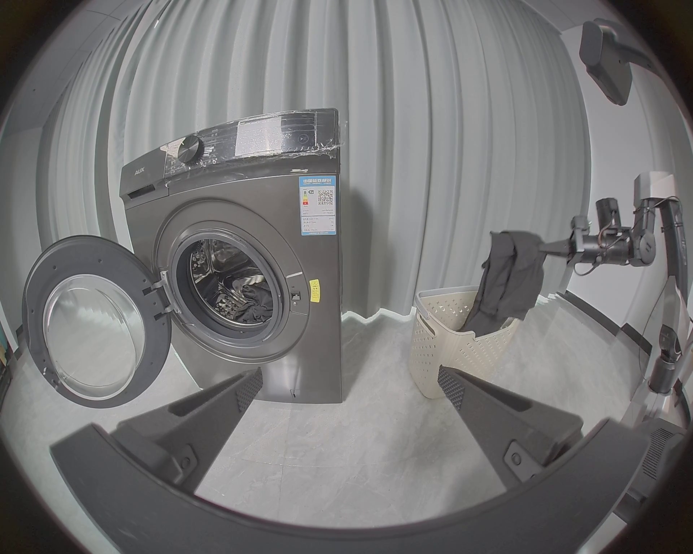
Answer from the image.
the spot at (188, 186) or the spot at (258, 287) farther away - the spot at (258, 287)
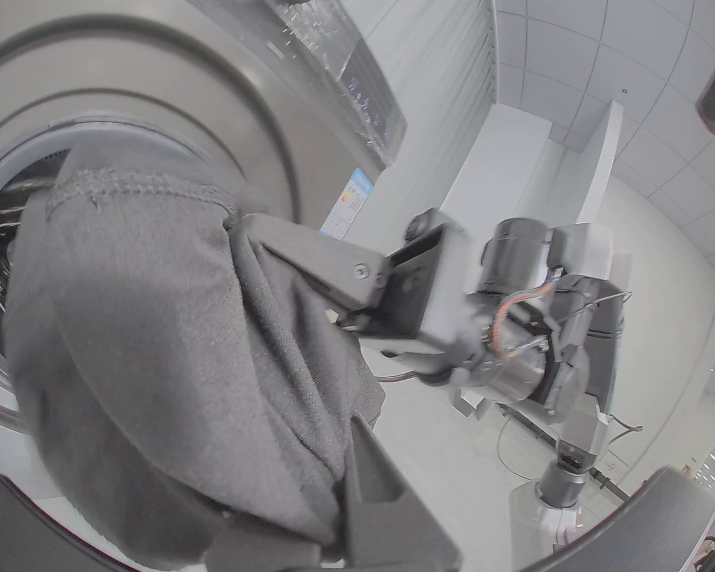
the spot at (523, 146) or the spot at (435, 410) farther away - the spot at (523, 146)
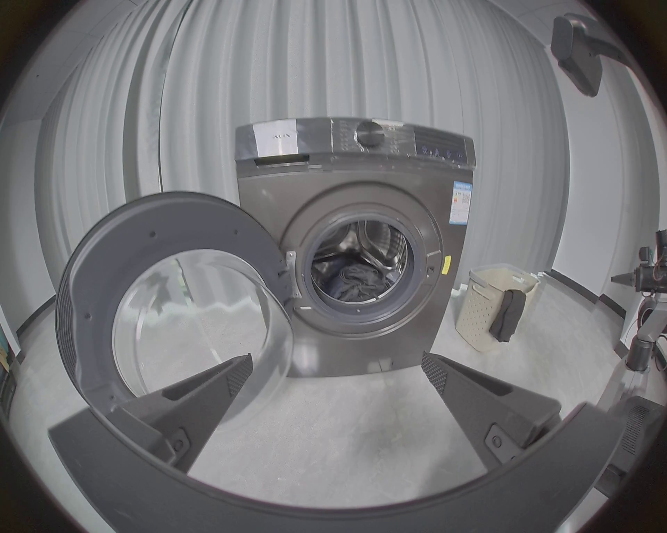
the spot at (273, 111) or the spot at (402, 217) farther away - the spot at (273, 111)
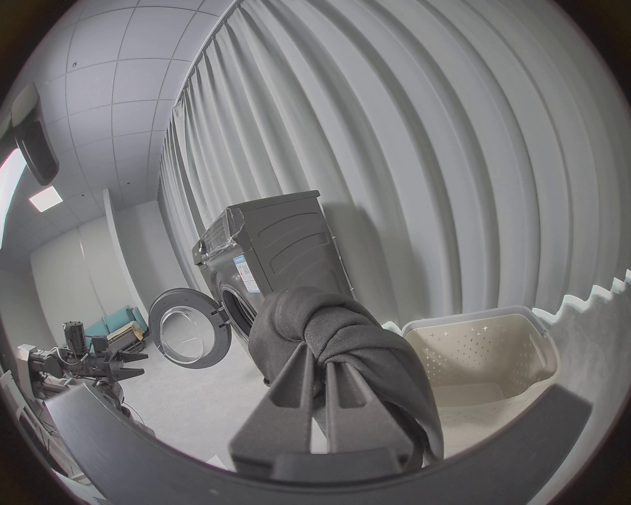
the spot at (221, 297) or the spot at (450, 232) farther away - the spot at (221, 297)
